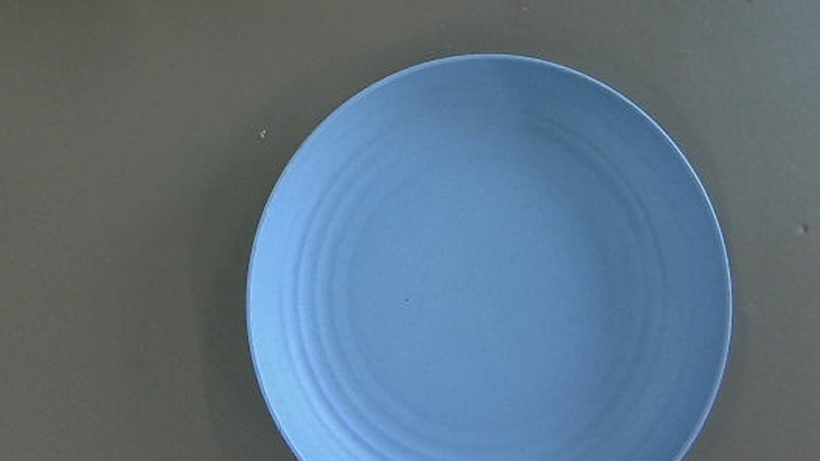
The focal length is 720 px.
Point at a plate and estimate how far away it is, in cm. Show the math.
Pixel: (486, 287)
Edge pixels: (247, 287), (732, 287)
Size in pixels = 732 − 247 = 485 px
Physical size ≈ 22.9 cm
Distance from the camera = focal length × physical size / size in pixels = 720 × 22.9 / 485 = 34.0 cm
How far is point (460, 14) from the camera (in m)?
0.36
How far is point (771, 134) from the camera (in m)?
0.37
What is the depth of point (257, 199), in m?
0.35
